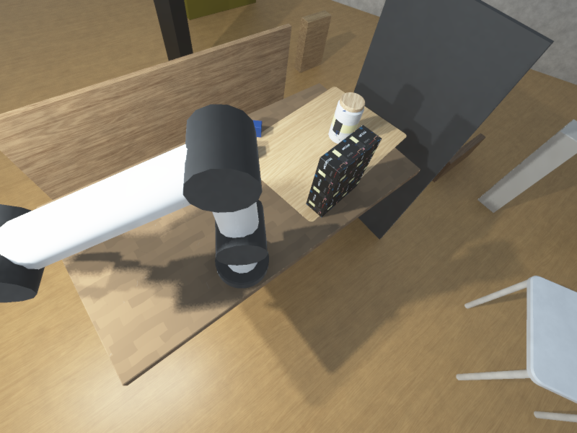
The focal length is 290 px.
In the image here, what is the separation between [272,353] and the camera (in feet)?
4.613

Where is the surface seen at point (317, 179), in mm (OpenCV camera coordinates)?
(72, -92, 729)

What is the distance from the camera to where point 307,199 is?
0.821 meters

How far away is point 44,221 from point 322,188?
54.3cm

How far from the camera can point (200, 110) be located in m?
0.380

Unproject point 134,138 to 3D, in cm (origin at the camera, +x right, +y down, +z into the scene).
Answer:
(-53.7, -27.0, 102.8)

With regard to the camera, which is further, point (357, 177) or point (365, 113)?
point (365, 113)

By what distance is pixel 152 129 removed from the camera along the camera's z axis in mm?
1047

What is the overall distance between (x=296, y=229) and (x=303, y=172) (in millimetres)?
198

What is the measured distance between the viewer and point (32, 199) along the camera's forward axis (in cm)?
166.2

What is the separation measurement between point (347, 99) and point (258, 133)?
11.32 inches

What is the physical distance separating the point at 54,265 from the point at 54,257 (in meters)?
1.427

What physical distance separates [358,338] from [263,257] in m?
1.129

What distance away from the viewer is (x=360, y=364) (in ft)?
4.673

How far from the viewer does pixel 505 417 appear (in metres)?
1.381

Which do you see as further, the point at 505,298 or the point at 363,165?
the point at 505,298

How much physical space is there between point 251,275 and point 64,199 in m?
0.399

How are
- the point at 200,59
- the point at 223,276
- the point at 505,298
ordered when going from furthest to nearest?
the point at 505,298 > the point at 200,59 > the point at 223,276

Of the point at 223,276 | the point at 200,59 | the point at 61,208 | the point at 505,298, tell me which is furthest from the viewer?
the point at 505,298

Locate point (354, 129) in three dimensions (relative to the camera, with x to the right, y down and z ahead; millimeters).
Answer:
(207, -273, 924)

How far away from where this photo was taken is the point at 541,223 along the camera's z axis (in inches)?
78.24

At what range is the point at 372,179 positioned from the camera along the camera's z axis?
0.917 metres

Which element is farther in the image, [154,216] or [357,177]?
[357,177]
